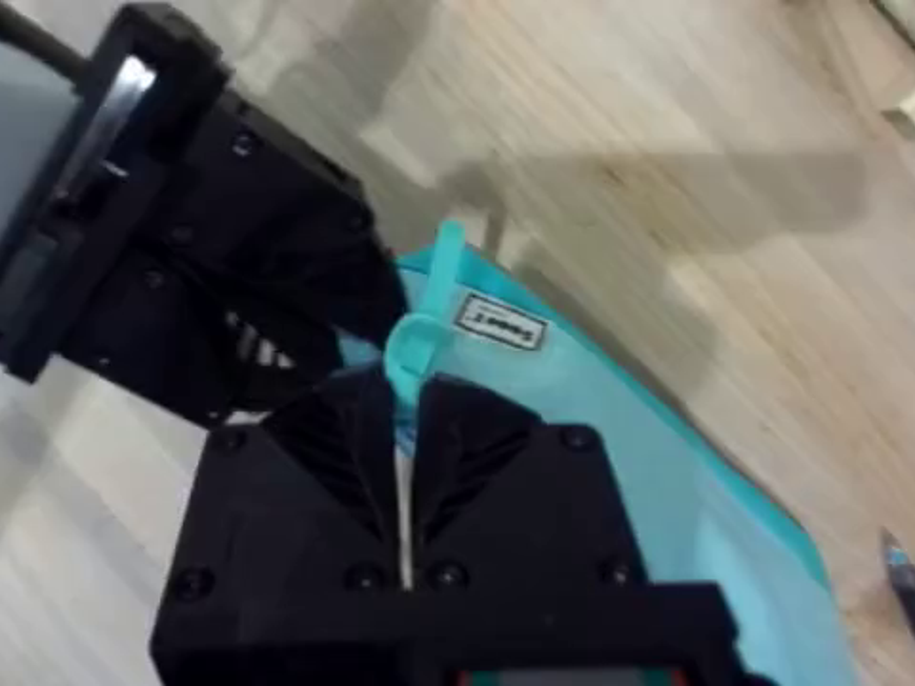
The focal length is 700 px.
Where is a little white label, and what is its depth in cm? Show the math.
Position in the image: (488, 317)
Opposite edges: (462, 309), (543, 336)
Span in pixels = √((543 − 462)² + (336 − 309)²) = 85 px
True span ≈ 3.1 cm
Distance from the camera = focal length × true span ÷ span in pixels = 700 × 3.1 ÷ 85 = 25.5 cm
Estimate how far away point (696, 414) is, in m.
0.29
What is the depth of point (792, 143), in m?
0.27
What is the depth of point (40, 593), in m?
0.36
